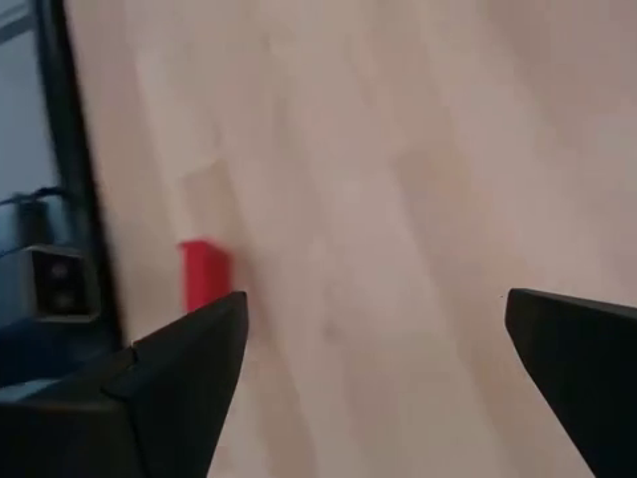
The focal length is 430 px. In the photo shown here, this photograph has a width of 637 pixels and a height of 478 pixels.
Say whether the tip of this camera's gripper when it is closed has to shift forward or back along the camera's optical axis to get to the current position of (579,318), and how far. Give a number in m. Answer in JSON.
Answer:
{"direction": "back", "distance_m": 0.031}

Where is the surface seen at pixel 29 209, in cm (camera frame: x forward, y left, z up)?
(26.9, 17.5, 1.8)

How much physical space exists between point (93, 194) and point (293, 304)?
0.546 feet

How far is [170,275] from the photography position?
0.910 feet

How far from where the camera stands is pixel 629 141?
0.736ft

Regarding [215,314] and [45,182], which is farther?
[45,182]

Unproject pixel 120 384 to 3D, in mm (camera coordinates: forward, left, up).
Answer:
(63, 28, -21)

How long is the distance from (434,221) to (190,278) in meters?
0.14

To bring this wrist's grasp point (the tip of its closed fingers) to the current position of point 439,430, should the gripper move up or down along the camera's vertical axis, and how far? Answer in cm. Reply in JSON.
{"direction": "down", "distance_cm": 8.1}

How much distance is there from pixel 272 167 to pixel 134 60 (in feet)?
0.47

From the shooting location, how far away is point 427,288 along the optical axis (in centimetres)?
23.5

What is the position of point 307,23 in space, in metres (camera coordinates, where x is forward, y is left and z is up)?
(0.290, 0.007, 0.146)

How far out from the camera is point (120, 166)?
305 mm

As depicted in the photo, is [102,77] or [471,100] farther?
[102,77]

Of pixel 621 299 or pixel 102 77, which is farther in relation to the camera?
pixel 102 77

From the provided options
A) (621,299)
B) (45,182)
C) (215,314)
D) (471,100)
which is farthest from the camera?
(45,182)

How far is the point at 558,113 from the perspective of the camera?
23.7 cm

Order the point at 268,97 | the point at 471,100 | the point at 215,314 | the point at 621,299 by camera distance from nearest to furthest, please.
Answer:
the point at 215,314
the point at 621,299
the point at 471,100
the point at 268,97

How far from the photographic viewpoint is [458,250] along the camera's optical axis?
0.23 metres

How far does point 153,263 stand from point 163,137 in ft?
0.29

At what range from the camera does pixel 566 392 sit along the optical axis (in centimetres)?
8.2

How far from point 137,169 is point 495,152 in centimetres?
23.3

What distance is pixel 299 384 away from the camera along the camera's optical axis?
0.24 m

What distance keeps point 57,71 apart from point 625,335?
0.39 m

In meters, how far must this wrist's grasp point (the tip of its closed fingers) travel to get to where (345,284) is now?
0.14

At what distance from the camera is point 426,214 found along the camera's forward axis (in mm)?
244

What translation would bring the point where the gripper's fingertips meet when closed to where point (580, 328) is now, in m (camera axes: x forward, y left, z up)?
(-0.032, -0.032, 0.001)
